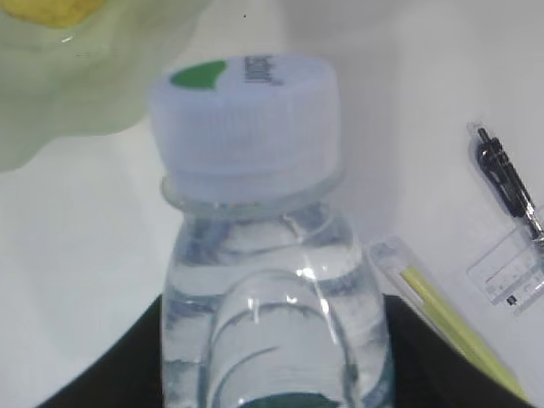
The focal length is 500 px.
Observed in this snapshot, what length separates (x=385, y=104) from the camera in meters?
0.30

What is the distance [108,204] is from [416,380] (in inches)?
9.61

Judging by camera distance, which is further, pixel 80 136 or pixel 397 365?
pixel 80 136

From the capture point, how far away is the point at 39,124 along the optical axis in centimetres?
28.9

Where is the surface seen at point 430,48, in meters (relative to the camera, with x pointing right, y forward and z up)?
(0.092, 0.293, 0.091)

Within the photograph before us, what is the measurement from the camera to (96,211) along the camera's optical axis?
0.30 meters

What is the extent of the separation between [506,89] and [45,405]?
298mm

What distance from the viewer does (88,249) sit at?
301 mm

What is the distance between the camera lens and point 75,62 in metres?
0.28

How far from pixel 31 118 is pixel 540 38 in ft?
0.98

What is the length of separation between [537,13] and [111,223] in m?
0.28

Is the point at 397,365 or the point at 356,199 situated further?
the point at 356,199

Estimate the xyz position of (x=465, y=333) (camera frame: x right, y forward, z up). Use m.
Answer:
(0.118, 0.310, -0.079)

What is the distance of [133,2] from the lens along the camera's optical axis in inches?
10.97

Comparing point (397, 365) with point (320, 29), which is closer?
point (397, 365)

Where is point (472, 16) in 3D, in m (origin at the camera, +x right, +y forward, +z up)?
(0.115, 0.292, 0.108)

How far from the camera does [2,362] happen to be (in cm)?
30.8

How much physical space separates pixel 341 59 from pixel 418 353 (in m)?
0.23

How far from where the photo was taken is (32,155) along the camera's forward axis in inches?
11.49

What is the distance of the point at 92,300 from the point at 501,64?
0.28 metres

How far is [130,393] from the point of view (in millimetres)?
79

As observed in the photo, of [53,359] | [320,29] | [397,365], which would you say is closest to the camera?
[397,365]

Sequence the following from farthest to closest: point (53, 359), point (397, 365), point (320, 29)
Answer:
point (53, 359) → point (320, 29) → point (397, 365)
